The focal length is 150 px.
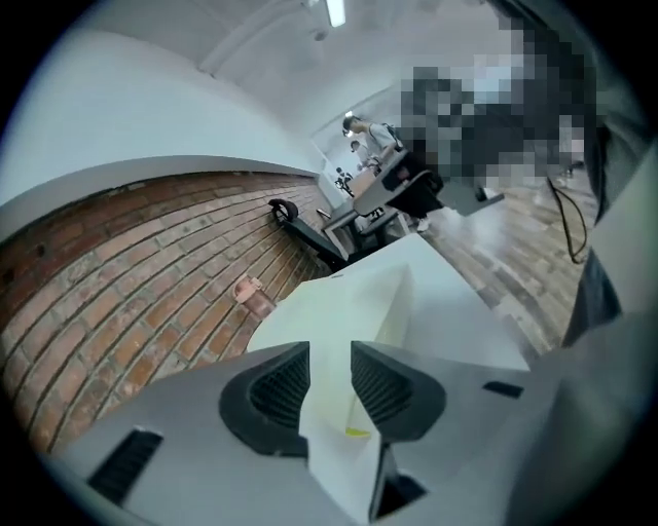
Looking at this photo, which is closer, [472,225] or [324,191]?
[472,225]

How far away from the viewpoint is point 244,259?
60.3 centimetres

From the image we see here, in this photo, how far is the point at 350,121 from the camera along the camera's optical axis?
1.284 metres

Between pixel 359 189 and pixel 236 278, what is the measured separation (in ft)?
5.413

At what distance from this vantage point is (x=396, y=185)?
0.158 metres

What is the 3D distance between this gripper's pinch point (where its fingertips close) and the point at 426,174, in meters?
0.181

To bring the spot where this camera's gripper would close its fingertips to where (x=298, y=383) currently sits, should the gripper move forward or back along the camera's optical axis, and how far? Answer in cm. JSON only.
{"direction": "back", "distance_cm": 1.9}

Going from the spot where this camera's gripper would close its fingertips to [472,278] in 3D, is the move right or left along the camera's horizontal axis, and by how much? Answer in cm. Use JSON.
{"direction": "right", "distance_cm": 98.6}

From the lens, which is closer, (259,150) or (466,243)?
(259,150)

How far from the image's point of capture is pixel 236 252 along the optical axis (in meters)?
0.586

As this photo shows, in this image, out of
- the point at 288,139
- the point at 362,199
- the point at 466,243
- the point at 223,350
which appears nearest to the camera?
the point at 362,199

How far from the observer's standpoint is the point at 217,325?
1.284ft

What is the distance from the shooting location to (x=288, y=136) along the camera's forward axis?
194.4 centimetres

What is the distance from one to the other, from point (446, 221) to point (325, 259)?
1560 millimetres

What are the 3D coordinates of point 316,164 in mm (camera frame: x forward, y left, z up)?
(2432, 260, 1749)

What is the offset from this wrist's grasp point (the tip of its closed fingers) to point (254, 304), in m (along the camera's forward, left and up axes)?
(0.337, 0.248, -0.075)

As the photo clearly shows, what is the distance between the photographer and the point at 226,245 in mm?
554

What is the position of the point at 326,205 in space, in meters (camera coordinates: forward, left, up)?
(2.304, 0.070, 0.904)

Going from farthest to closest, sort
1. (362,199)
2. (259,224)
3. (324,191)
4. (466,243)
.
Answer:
1. (324,191)
2. (466,243)
3. (259,224)
4. (362,199)

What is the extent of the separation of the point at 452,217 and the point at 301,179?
197.0 centimetres

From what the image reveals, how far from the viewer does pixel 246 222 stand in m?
0.709

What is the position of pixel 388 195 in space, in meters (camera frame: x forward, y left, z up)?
(0.170, -0.069, 0.082)

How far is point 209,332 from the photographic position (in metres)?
0.359

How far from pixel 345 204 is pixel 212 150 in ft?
5.887

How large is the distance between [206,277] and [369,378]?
0.556m

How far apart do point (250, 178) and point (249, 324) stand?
3.055ft

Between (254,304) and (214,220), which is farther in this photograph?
(214,220)
